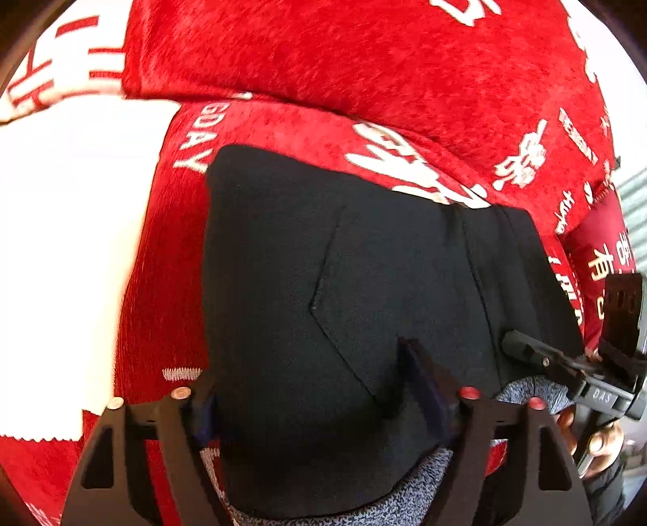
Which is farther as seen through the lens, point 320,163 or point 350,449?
point 320,163

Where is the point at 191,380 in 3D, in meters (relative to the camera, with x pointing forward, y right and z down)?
(0.114, -0.073, 0.057)

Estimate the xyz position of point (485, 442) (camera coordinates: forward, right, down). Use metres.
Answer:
(0.047, 0.044, 0.046)

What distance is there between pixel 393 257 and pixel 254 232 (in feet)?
0.232

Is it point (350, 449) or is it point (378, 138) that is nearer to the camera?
point (350, 449)

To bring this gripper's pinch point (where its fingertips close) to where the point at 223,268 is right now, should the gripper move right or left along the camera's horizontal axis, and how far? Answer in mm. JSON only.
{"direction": "left", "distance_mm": 43}

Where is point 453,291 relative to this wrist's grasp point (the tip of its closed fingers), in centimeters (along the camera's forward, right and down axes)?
(1.0, 7.9, -2.5)

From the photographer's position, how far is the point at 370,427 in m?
0.090

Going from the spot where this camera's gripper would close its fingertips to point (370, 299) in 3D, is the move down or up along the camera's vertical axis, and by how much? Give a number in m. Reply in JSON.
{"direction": "up", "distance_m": 0.024}

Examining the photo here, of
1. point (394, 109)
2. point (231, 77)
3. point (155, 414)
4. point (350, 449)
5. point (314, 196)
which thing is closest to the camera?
point (155, 414)

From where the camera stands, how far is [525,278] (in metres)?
0.160

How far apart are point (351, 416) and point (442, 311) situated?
0.262ft

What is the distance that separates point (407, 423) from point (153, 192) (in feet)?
0.730

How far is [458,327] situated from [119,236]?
23.0 cm

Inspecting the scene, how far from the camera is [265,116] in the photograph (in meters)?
0.230

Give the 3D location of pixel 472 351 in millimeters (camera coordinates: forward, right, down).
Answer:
(130, 91, 47)

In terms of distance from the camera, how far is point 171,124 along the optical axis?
0.188 metres

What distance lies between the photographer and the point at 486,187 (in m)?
0.377

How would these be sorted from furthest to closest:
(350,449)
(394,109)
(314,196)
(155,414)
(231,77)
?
(394,109), (231,77), (314,196), (350,449), (155,414)

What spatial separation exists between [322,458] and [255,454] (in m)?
0.026

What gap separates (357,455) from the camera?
0.274 feet

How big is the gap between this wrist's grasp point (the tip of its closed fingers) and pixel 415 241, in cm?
7.7

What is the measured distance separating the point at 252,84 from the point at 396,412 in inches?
13.23

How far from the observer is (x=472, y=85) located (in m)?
0.227

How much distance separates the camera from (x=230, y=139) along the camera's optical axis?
20.1 centimetres

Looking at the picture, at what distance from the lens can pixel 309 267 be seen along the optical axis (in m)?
0.106

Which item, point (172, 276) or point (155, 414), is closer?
point (155, 414)
